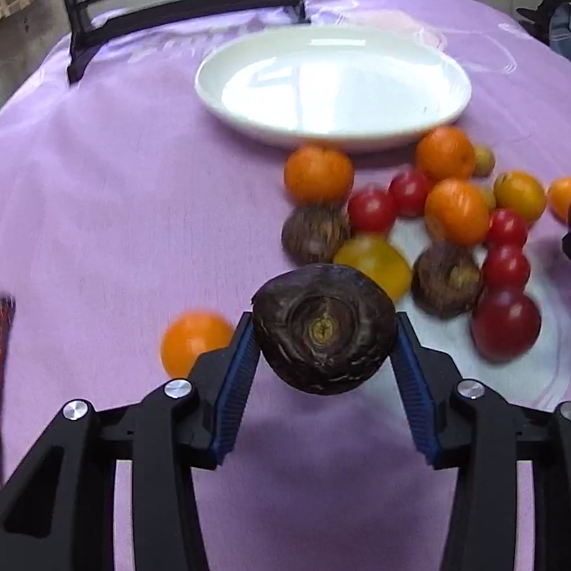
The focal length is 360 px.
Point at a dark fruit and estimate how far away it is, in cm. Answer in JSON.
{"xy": [323, 322], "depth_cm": 10.5}
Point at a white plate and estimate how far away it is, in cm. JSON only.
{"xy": [349, 87], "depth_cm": 32.4}
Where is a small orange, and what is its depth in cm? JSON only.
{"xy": [454, 207], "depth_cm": 18.9}
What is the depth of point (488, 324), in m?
0.154
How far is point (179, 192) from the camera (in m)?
0.236
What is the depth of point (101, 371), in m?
0.154
